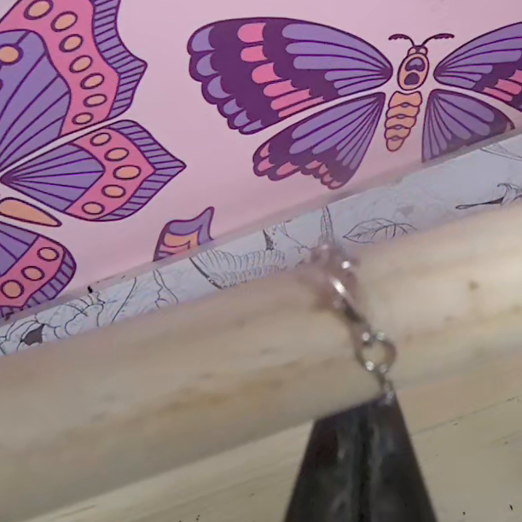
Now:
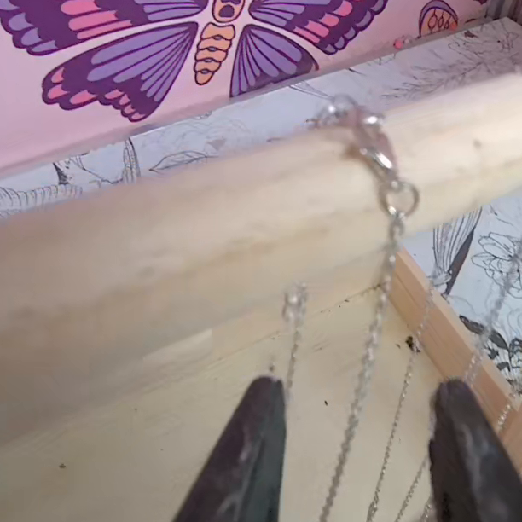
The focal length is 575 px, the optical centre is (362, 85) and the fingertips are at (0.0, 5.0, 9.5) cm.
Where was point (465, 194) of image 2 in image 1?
[461, 344]
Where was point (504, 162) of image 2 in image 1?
[511, 308]
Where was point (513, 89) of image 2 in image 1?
out of view
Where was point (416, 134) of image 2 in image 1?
[394, 276]
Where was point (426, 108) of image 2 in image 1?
[416, 243]
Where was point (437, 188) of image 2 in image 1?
[421, 338]
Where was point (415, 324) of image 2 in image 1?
out of view
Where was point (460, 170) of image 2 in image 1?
[448, 318]
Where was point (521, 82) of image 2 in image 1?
out of view
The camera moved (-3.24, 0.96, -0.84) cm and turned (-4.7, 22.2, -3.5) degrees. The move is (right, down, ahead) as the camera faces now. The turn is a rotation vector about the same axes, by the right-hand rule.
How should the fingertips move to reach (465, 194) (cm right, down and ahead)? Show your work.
In image 1: (461, 344)
Lens distortion: small
With the camera's turn undone = (461, 344) rotated by (4.7, -22.2, 3.5) degrees = (221, 291)
Disparity in x = 221 − 465 = -244 px
Pixels from centre = 221 − 362 = -141 px
Depth = (focal length × move right − pixels from centre × move ahead) ÷ disparity = (575 × (-3.24) − (-141) × (-0.84)) ÷ (-244) = (-1863 − 118.44) ÷ (-244) = -1981.44 ÷ (-244) = 8.1 cm
Right of the camera = (x − centre x) × depth ÷ focal length = (465 − 362) × 8.1 ÷ 575 = 1.5 cm
Down from the camera = (y − centre y) × depth ÷ focal length = (194 − 85) × 8.1 ÷ 575 = 1.5 cm
From the fingertips = (right, down, depth) − fingertips = (1.5, 1.5, 8.1) − (0.0, 5.0, 9.5) = (1.5, -3.5, -1.4) cm
Between the fingers? no
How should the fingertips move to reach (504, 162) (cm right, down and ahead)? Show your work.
In image 1: (511, 308)
Lens distortion: small
With the camera's turn undone = (511, 308) rotated by (4.7, -22.2, 3.5) degrees = (272, 253)
Disparity in x = 272 − 504 = -232 px
Pixels from centre = 272 − 362 = -90 px
Depth = (focal length × move right − pixels from centre × move ahead) ÷ disparity = (575 × (-3.24) − (-90) × (-0.84)) ÷ (-232) = (-1863 − 75.6) ÷ (-232) = -1938.6 ÷ (-232) = 8.4 cm
Right of the camera = (x − centre x) × depth ÷ focal length = (504 − 362) × 8.4 ÷ 575 = 2.1 cm
Down from the camera = (y − centre y) × depth ÷ focal length = (162 − 85) × 8.4 ÷ 575 = 1.1 cm
From the fingertips = (right, down, depth) − fingertips = (2.1, 1.1, 8.4) − (0.0, 5.0, 9.5) = (2.1, -3.9, -1.1) cm
Between the fingers? no
